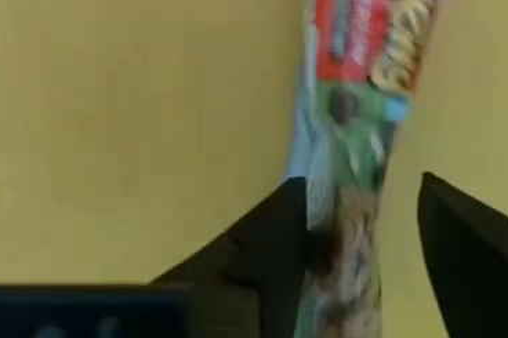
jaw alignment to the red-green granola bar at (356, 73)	left 0.3cm / up 3.3cm
